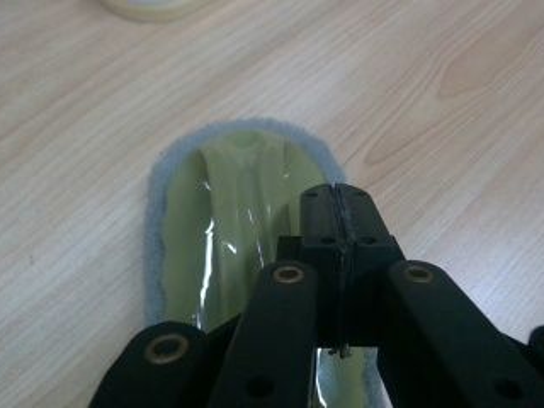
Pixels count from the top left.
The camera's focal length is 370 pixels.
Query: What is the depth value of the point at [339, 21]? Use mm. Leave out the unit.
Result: 204
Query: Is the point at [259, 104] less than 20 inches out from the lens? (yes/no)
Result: yes
